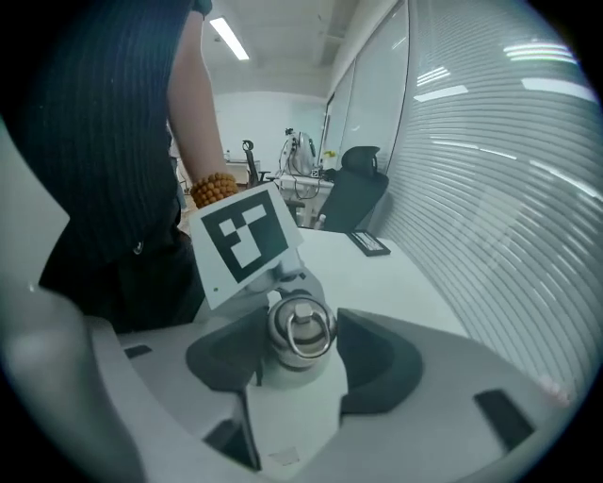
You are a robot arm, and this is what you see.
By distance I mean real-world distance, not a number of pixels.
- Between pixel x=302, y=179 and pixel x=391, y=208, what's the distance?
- approximately 82.7 centimetres
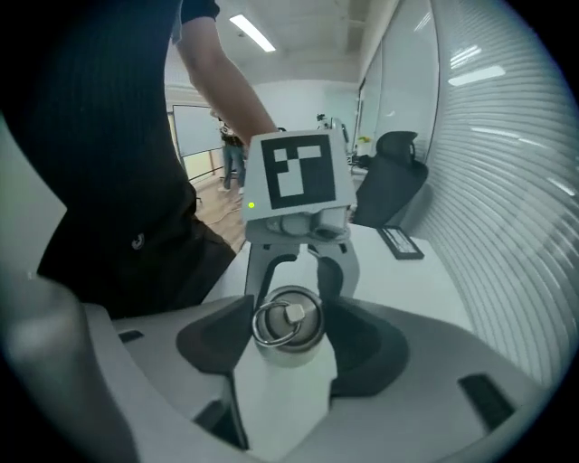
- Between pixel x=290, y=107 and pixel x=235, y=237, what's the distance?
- approximately 364.1 centimetres
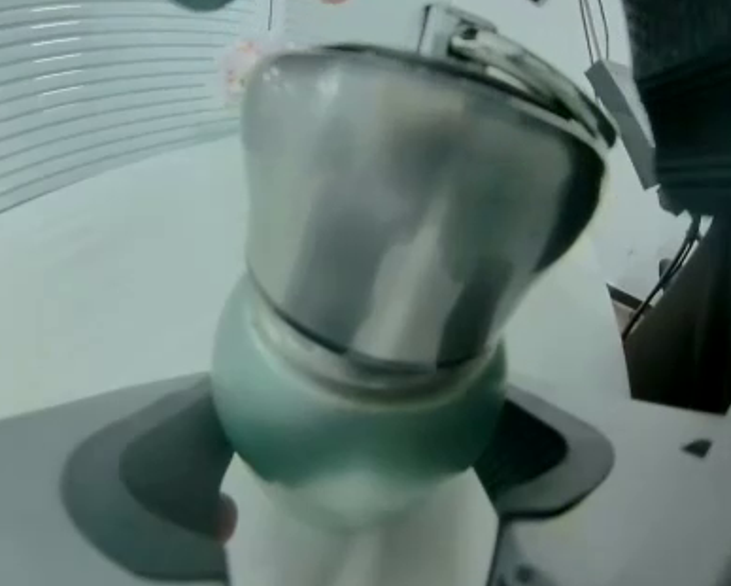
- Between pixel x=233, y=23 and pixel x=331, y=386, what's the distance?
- approximately 57.6 centimetres
